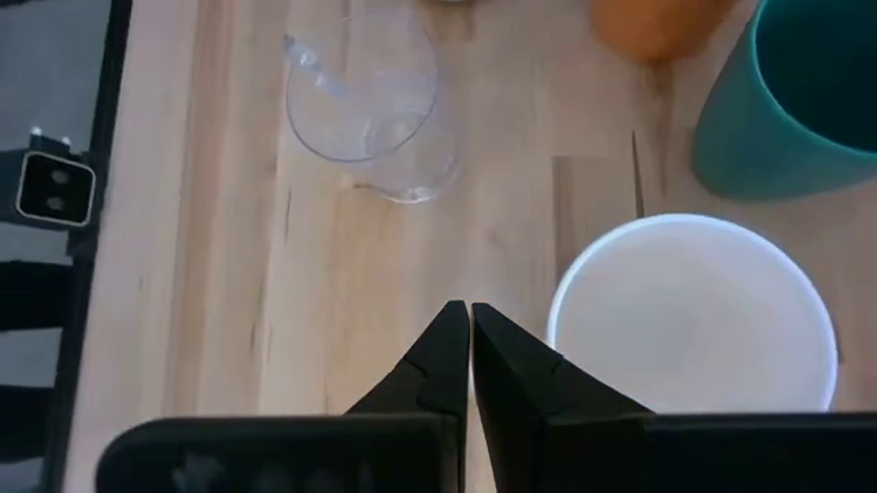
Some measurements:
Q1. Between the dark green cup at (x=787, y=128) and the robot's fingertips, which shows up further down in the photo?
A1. the robot's fingertips

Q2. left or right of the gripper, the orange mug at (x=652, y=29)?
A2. right

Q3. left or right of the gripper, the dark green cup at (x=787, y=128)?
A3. right

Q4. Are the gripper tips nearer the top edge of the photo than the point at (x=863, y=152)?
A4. no

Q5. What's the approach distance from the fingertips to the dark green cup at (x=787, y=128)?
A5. 5 centimeters

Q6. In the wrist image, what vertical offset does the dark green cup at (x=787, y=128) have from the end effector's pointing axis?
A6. up 4 centimeters

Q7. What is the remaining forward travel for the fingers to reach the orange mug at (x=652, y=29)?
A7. 15 centimeters

